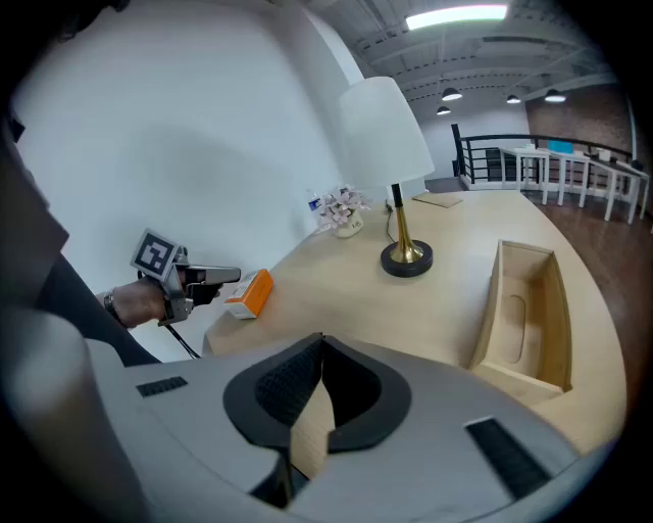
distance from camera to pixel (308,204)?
78.8 centimetres

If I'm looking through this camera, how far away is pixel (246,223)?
54.4 centimetres

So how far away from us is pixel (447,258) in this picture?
30.9 centimetres

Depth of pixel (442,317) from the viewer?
21.5 centimetres

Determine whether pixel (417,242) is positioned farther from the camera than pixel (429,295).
Yes

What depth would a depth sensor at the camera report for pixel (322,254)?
55.5 centimetres

